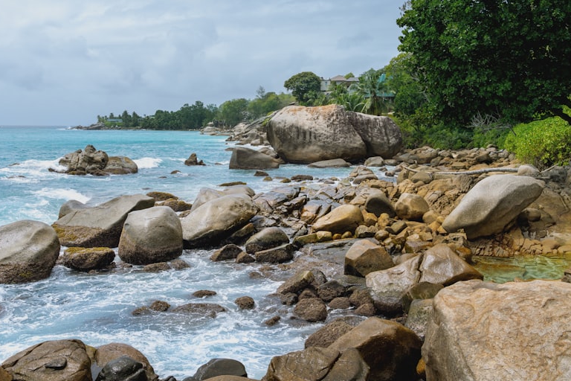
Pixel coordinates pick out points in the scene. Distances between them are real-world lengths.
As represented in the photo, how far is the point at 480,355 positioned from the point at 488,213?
882 centimetres

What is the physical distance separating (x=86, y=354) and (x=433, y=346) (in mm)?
4294

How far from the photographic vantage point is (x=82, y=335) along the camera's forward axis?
7.76 m

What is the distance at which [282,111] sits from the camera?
3232cm

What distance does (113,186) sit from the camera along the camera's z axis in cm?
2467

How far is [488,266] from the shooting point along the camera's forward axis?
34.7ft

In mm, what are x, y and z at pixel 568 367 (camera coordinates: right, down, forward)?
(1916, 1196, 3145)

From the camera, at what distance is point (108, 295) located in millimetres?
9470

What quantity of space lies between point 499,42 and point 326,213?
7.19 m

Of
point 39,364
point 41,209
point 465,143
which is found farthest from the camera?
point 465,143

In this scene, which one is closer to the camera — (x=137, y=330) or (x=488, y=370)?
(x=488, y=370)

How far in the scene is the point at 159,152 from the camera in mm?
53879

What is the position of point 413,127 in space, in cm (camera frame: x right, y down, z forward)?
(1117, -549, 4132)

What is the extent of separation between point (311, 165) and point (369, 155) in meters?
4.63

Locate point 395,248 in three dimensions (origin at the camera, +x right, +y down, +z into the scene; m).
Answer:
(2.75, 1.44, 11.75)

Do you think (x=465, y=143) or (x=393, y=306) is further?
(x=465, y=143)

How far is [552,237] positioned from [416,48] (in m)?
6.86

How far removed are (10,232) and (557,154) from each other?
56.2ft

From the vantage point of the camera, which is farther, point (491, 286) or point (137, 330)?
point (137, 330)

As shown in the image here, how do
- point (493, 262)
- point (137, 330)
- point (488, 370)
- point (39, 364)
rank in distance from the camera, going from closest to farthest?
point (488, 370) → point (39, 364) → point (137, 330) → point (493, 262)

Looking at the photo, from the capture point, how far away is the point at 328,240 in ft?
42.0

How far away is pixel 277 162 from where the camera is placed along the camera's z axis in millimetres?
31589

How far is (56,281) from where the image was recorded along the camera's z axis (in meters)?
10.3
